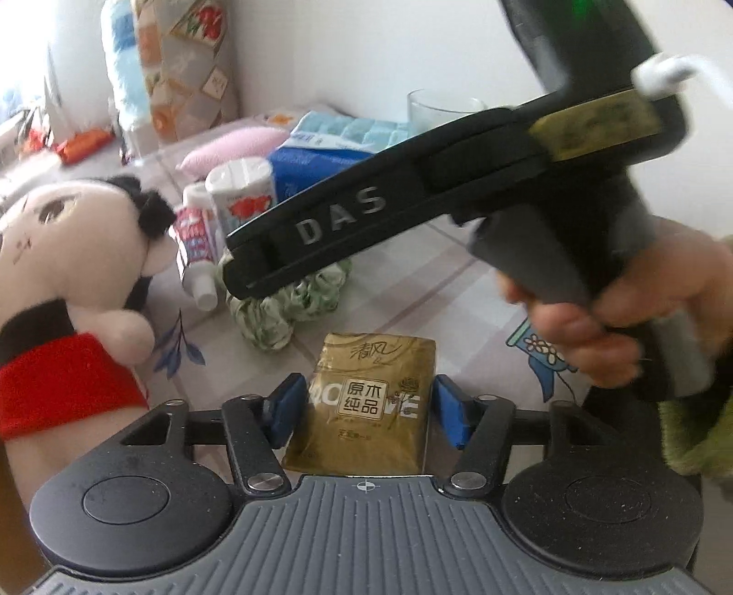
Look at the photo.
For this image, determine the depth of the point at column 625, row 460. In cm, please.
5.7 cm
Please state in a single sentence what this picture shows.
The picture shows a gripper around a gold packet on a cluttered table, with a hand holding a dark device on the right.
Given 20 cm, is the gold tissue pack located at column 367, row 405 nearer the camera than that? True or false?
true
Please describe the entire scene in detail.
A black gripper with blue pads is positioned around a gold packet bearing Chinese characters on a table with a patterned covering. A plush doll in a red and black outfit is on the left, while a tube, a white container, a pink object, blue packaging and a clear glass are farther back. On the right, a hand holds a dark device marked with the letters "DAS".
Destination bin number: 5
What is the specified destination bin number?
Bin number 5
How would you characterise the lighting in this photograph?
The scene is lit by bright light, with the upper left corner appearing overexposed.
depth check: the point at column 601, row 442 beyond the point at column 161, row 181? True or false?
false
